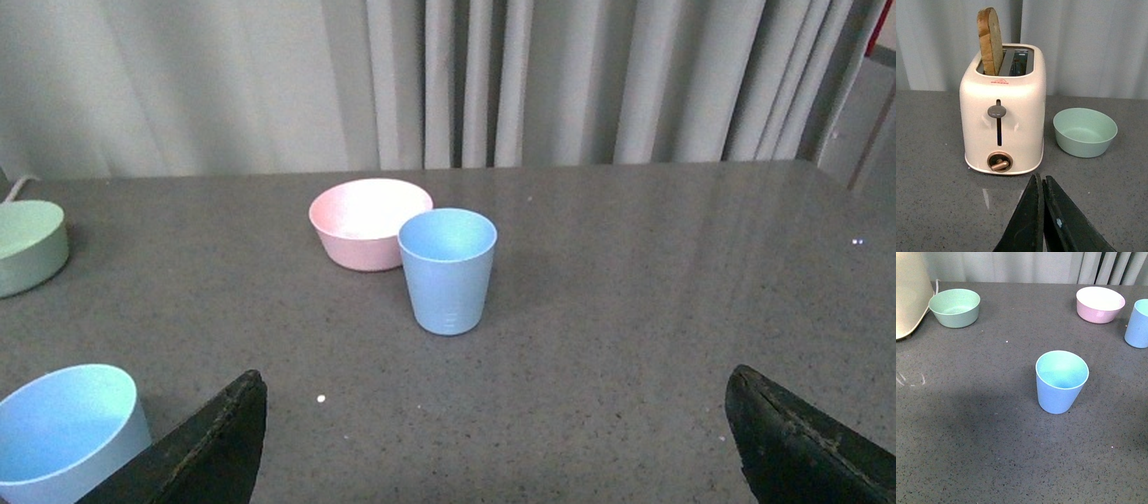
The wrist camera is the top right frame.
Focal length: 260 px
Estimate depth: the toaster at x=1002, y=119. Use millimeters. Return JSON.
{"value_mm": 351}

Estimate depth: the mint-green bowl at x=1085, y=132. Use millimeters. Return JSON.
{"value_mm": 534}

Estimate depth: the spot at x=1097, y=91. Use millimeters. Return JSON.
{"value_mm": 688}

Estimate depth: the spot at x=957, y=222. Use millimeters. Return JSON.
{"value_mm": 350}

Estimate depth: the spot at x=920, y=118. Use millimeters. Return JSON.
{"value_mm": 577}

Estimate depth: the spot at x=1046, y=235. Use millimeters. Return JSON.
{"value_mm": 86}

